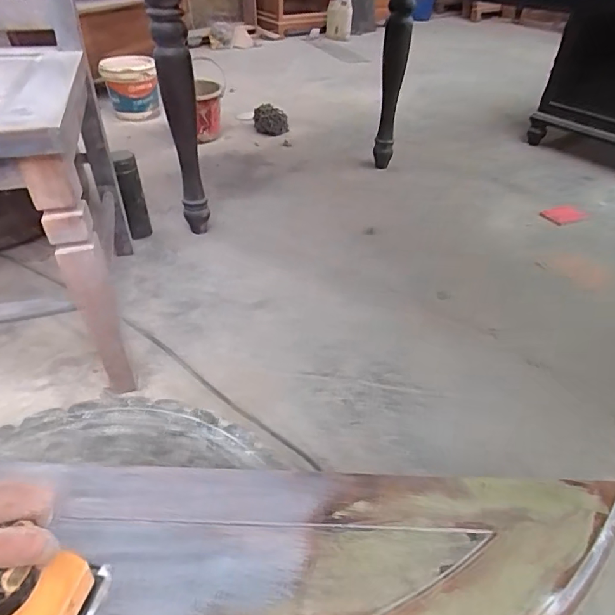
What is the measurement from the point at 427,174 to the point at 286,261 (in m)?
0.64

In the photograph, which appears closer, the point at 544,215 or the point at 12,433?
the point at 12,433

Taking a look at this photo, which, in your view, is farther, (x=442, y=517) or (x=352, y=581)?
(x=442, y=517)

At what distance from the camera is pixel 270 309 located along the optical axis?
1022mm

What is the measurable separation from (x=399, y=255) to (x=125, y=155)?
72.4 cm

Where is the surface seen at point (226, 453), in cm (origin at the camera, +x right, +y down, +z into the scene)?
(-9.7, 17.4, 55.1)

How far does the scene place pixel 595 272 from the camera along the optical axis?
3.583 feet

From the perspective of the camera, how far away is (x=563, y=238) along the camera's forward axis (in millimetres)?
1217

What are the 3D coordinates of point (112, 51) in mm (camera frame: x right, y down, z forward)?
(-807, -1062, 1886)

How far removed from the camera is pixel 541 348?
0.92m

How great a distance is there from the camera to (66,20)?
847mm

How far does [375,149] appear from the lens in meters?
1.55

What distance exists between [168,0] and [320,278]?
65.9 cm

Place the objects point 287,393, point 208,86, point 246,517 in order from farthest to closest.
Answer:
point 208,86 → point 287,393 → point 246,517

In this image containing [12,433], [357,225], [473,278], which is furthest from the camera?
[357,225]

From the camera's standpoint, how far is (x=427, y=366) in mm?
879

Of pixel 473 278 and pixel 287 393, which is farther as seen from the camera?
pixel 473 278

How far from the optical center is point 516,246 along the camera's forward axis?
1.16 metres

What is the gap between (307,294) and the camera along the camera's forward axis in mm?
1058

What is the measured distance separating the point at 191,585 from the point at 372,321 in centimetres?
65.8

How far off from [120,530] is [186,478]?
0.08 m

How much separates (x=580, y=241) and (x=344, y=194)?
0.67 m

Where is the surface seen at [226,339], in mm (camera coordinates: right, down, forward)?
(-166, 65, 943)
